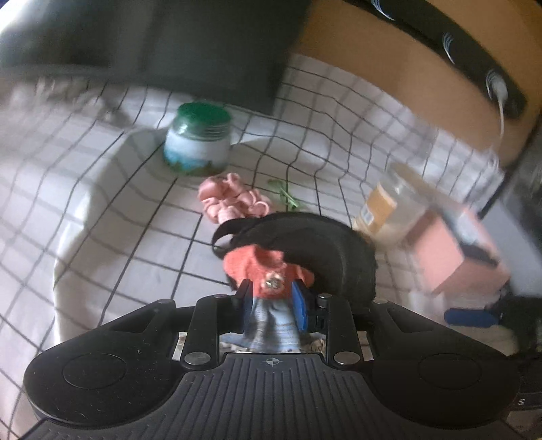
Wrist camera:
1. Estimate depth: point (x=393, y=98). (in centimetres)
35.5 cm
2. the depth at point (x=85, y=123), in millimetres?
231 mm
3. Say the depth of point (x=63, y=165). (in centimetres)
19.0 cm
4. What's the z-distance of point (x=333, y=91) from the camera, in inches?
15.1 in
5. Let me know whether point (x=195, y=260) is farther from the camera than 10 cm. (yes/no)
yes
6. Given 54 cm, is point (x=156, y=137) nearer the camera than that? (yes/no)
yes
